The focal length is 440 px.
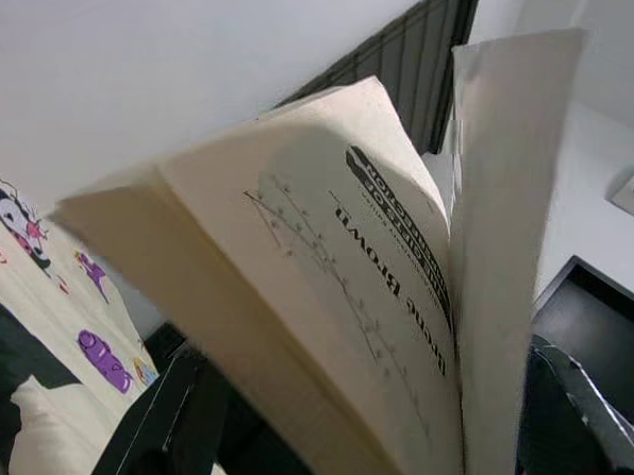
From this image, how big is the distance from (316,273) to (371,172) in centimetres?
6.1

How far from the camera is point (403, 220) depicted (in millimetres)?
128

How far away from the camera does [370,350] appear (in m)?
0.074

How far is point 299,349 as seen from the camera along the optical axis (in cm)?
6.6

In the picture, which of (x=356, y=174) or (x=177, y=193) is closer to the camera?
(x=177, y=193)

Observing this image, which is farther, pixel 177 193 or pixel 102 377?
pixel 102 377

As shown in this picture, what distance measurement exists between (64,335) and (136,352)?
24.0cm

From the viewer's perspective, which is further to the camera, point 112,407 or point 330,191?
point 112,407

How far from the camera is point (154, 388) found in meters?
0.075

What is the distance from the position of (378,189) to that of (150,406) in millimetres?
80

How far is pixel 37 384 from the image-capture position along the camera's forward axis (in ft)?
1.371

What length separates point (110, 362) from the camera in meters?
0.631

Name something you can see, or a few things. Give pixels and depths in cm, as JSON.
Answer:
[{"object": "fanned pages", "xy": [338, 282], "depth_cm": 7.7}]

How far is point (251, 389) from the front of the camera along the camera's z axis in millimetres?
71

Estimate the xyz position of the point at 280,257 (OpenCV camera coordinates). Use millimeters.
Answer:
(-6, 3, 70)

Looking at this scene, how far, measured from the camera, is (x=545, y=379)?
0.256 feet

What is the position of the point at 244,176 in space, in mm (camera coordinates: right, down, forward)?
(-12, -10, 71)

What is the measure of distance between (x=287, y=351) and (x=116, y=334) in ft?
2.681
